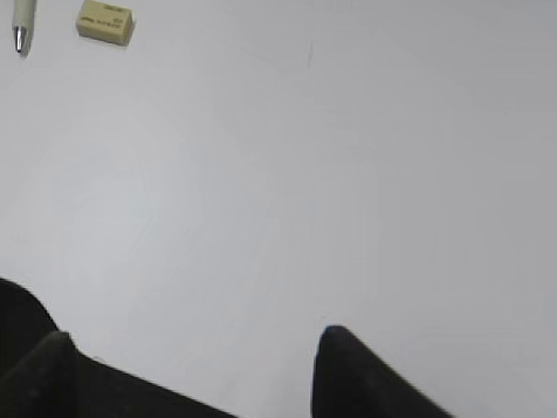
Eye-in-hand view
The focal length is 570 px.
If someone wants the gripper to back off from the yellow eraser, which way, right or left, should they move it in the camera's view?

Right.

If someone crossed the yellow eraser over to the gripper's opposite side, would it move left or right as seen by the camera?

Right.

